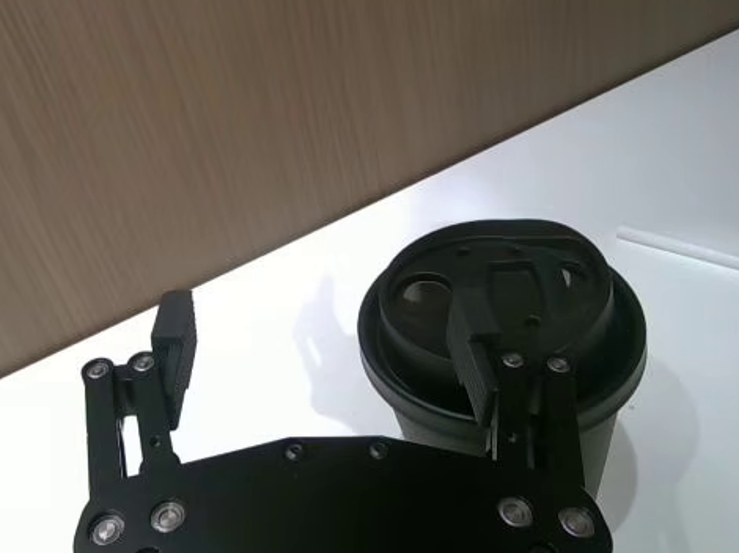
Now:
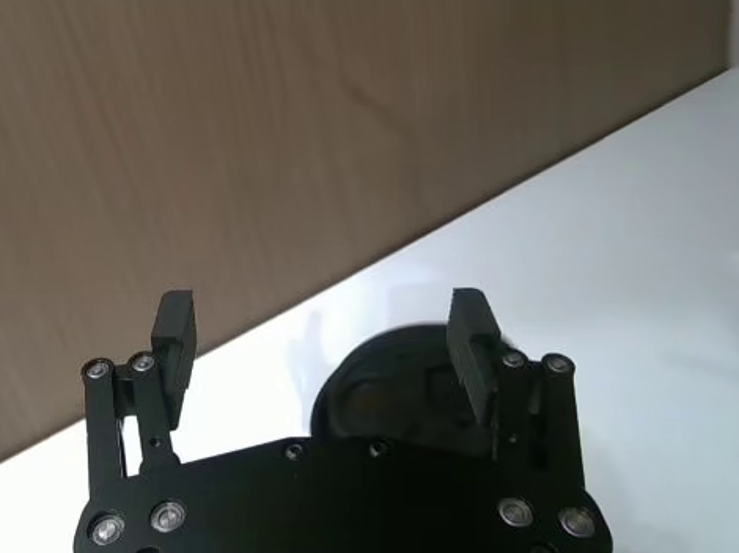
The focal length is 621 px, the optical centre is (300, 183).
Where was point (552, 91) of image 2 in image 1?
out of view
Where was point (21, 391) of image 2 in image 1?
[65, 289]
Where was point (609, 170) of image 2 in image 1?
[691, 87]
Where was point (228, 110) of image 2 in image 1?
[278, 4]
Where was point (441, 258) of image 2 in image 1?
[500, 174]
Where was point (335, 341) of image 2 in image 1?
[384, 254]
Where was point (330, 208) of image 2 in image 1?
[384, 116]
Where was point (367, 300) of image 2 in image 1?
[419, 215]
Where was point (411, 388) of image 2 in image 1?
[471, 287]
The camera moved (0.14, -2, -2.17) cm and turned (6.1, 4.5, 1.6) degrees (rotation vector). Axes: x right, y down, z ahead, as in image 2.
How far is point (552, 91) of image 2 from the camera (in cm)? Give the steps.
In image 1: out of view, so can't triangulate
Depth by eye ≈ 56.4 cm
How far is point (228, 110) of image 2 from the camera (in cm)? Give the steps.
In image 1: (278, 4)
Lens distortion: small
Without the rotation = (278, 4) rotated by (-6.1, -4.5, -1.6) degrees = (226, 74)
Shift in y = 74 - 110 = -36 px
Pixels from centre = 74 - 183 = -109 px
Depth = (focal length * move down - pixels from centre * move ahead) / shift = (621 * (-2) - (-109) * (-2.17)) / (-36) = (-1242 - 236.53) / (-36) = -1478.53 / (-36) = 41.1 cm
